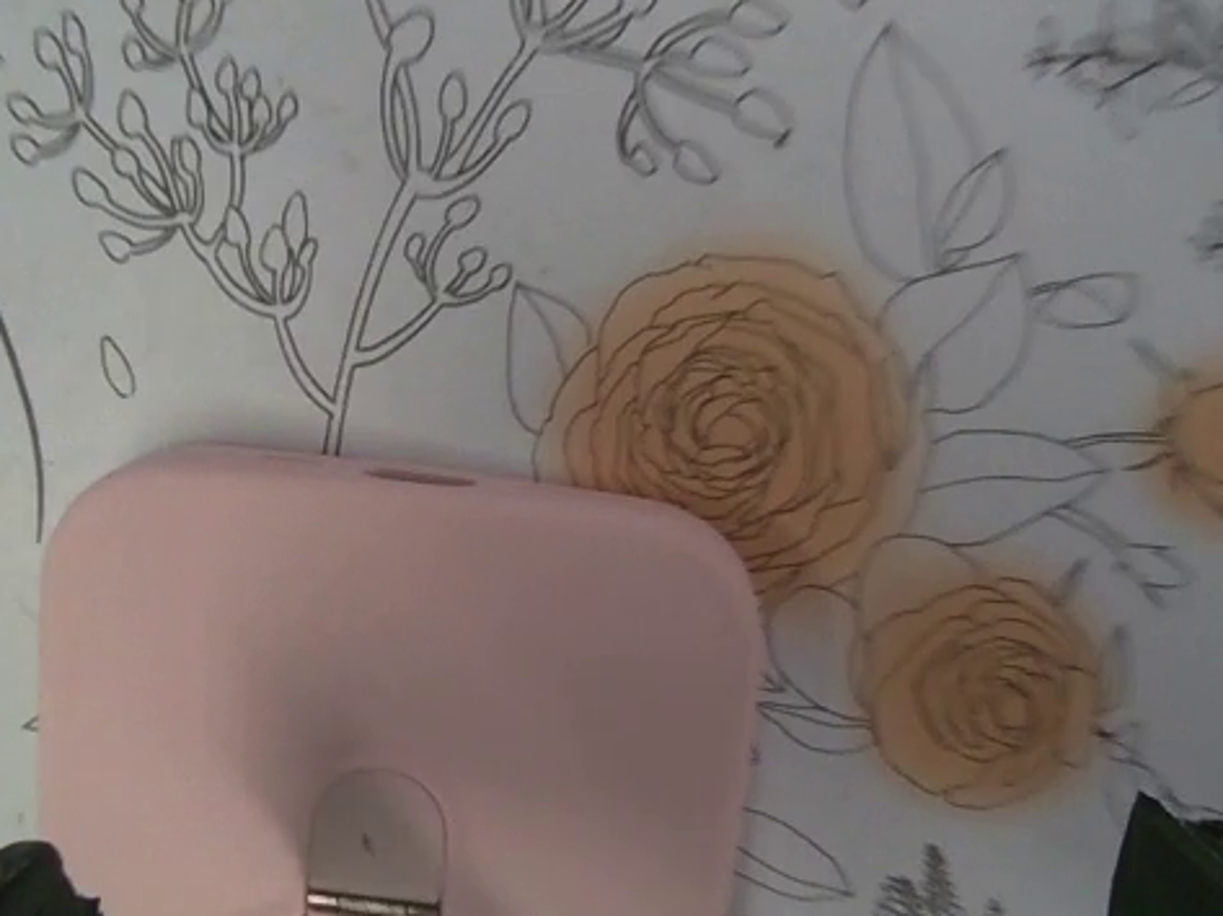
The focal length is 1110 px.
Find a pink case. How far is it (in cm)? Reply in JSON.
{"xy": [327, 619], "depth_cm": 11.9}
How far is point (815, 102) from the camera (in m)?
0.116
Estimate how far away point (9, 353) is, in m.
0.123
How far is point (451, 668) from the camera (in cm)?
12.0
